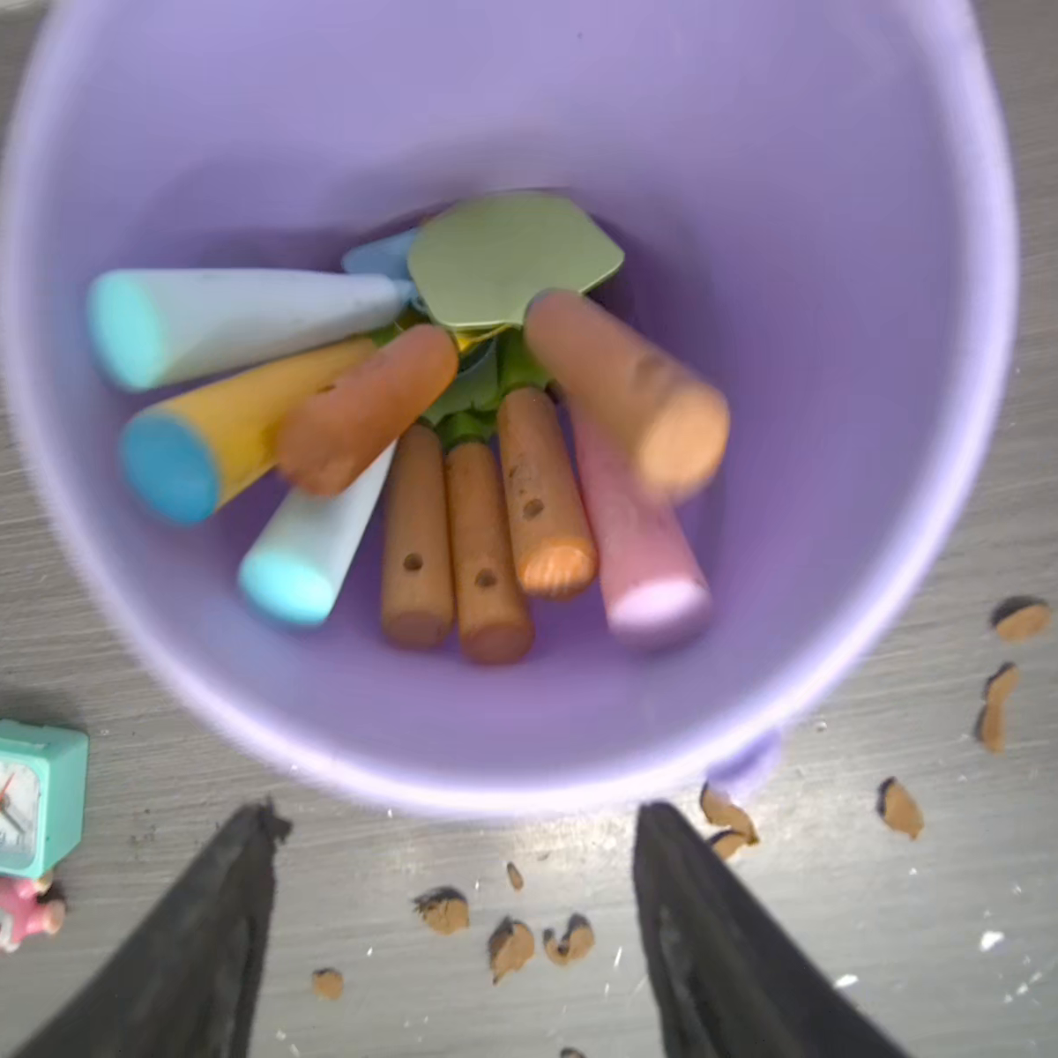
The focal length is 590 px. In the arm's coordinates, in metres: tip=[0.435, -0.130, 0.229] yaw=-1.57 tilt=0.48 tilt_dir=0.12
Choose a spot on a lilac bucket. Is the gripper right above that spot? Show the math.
Lilac bucket: at (778, 141)
Where the gripper would land: (455, 753)
Offset right in the picture ≈ 0.082 m
Offset up in the picture ≈ 0.138 m
Picture right, in the arm's axes = (cos(yaw), sin(yaw)) = (cos(-1.57), sin(-1.57)) = (0.001, -1.000)
Picture up, in the arm's axes = (-sin(yaw), cos(yaw)) = (1.000, 0.001)
Move = offset right × picture right + offset up × picture up = 0.082 × (0.001, -1.000) + 0.138 × (1.000, 0.001) = (0.138, -0.082) m
Goal = tip + move = (0.435, -0.130) + (0.138, -0.082) = (0.573, -0.212) m
Length of the move = √(0.138² + (-0.082)²) = 0.161 m
Lined up (within 0.02 m)? 0.161 ≥ 0.02, so no
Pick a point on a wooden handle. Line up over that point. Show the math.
Wooden handle: at (337, 431)
Where the gripper would land: (455, 753)
Offset right in the picture ≈ -0.028 m
Offset up in the picture ≈ 0.068 m
Picture right, in the arm's axes = (cos(yaw), sin(yaw)) = (cos(-1.57), sin(-1.57)) = (0.001, -1.000)
Picture up, in the arm's axes = (-sin(yaw), cos(yaw)) = (1.000, 0.001)
Move = offset right × picture right + offset up × picture up = -0.028 × (0.001, -1.000) + 0.068 × (1.000, 0.001) = (0.068, 0.028) m
Goal = tip + move = (0.435, -0.130) + (0.068, 0.028) = (0.503, -0.102) m
Length of the move = √(0.068² + 0.028²) = 0.074 m
Lined up before the move (within 0.02 m)? 0.074 ≥ 0.02, so no
